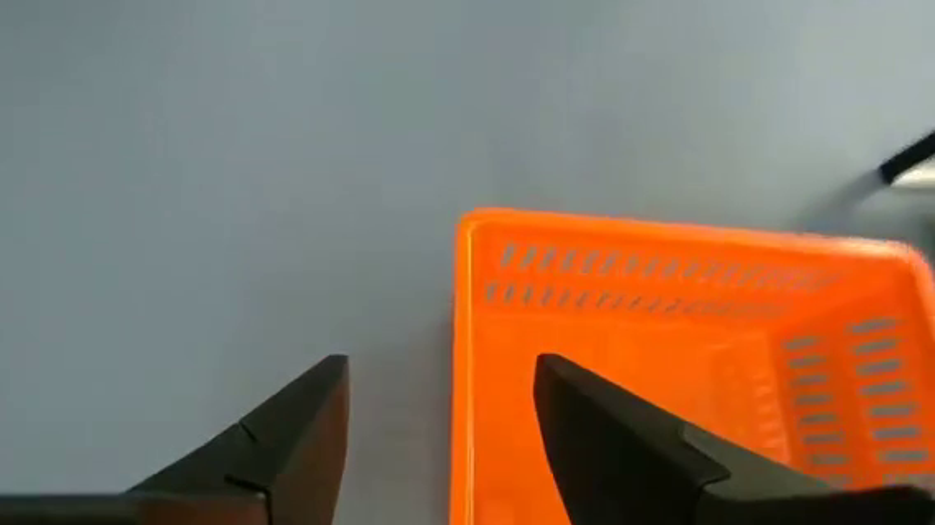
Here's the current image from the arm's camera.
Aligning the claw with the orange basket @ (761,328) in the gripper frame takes 13 centimetres to the right and 3 centimetres down.
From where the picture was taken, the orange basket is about 22 centimetres away.
